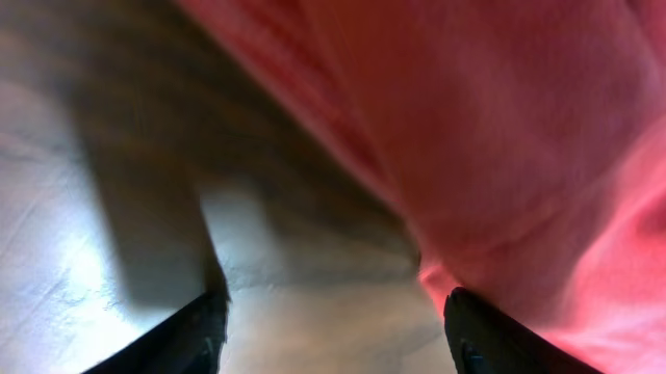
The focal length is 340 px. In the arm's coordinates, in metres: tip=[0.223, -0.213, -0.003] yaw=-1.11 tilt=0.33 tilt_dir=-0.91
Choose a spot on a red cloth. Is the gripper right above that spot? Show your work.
Red cloth: pixel (482, 102)
Where the gripper would land: (322, 285)
Error right in the image ≈ 0.041 m
Error up in the image ≈ 0.054 m
Image right, in the arm's axes = (cos(yaw), sin(yaw)) = (cos(-1.11), sin(-1.11)) = (0.445, -0.896)
Image up, in the arm's axes = (-sin(yaw), cos(yaw)) = (0.896, 0.445)
Move = error right × image right + error up × image up = 0.041 × (0.445, -0.896) + 0.054 × (0.896, 0.445) = (0.067, -0.013) m
Goal = tip + move = (0.223, -0.213) + (0.067, -0.013) = (0.290, -0.226) m
Distance to move = √(0.067² + (-0.013)²) = 0.068 m
Lined up (within 0.02 m)? 0.068 ≥ 0.02, so no
